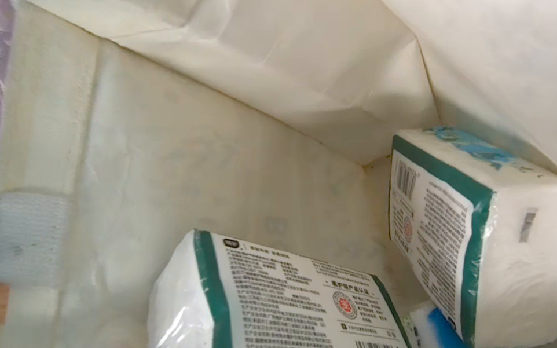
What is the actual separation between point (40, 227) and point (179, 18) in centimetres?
10.6

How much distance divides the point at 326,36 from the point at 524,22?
0.107 metres

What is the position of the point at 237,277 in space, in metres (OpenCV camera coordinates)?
(-0.018, 0.046, 0.182)

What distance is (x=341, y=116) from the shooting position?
259 mm

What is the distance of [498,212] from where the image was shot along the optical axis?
0.162 metres

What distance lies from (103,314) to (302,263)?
10.3cm

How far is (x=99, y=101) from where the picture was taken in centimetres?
19.3

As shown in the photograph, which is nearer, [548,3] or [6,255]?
[548,3]

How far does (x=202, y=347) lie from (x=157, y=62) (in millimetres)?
127

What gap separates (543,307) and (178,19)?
21.2 cm

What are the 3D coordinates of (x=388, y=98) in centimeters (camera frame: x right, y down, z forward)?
(7.2, -4.4, 24.9)

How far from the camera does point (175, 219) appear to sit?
21.8 cm

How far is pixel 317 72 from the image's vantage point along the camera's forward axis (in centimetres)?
21.1

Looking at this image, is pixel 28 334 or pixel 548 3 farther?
pixel 28 334

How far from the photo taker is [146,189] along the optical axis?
0.209 meters

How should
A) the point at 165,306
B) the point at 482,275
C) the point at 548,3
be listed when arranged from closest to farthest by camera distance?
the point at 548,3 → the point at 482,275 → the point at 165,306

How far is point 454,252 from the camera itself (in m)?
0.190

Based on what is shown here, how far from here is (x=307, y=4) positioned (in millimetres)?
176

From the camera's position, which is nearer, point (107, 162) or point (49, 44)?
point (49, 44)

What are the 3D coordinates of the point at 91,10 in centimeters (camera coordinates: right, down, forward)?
(-6.9, -5.6, 16.5)

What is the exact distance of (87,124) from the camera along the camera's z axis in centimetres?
19.3

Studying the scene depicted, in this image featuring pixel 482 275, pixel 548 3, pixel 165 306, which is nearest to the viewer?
pixel 548 3

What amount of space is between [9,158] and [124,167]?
0.146ft
